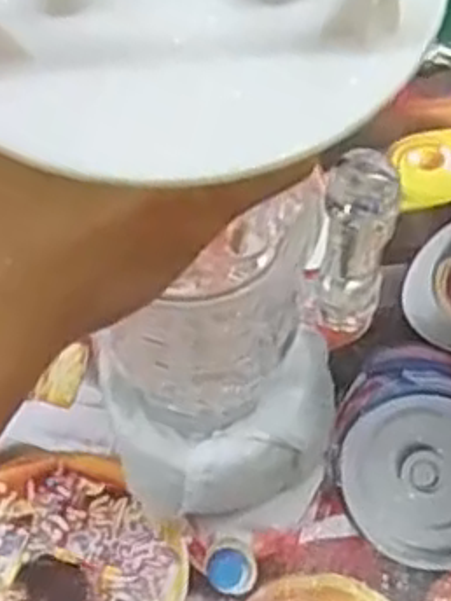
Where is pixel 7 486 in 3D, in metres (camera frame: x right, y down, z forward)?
(-0.097, 0.083, 0.455)

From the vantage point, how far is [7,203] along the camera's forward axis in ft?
0.72

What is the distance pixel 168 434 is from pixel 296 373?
58mm

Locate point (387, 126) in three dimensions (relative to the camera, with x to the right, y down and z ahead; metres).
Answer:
(0.088, -0.094, 0.534)

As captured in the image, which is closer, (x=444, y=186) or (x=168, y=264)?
(x=168, y=264)

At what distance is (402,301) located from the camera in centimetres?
48.4

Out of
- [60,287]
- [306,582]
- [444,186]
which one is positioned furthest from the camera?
[444,186]

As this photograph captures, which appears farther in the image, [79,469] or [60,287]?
[79,469]

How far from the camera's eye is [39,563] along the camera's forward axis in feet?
1.45

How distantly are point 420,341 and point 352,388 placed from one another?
0.04 m

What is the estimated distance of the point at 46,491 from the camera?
0.45 meters

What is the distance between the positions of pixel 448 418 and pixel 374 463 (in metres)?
0.04

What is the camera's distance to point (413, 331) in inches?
18.85

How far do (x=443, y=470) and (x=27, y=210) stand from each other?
28.6cm

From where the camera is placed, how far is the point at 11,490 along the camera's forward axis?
1.491 feet

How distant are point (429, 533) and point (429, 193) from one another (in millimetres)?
170

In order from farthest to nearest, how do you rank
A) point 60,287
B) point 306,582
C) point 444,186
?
point 444,186 > point 306,582 > point 60,287

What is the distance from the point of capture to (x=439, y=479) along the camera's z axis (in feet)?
1.47

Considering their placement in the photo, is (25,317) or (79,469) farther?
(79,469)

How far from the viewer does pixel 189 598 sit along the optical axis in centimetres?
43.3

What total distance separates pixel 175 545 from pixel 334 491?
7.4 centimetres

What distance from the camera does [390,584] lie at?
16.93 inches

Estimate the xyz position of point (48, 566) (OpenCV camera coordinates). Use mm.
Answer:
(-76, 114, 440)
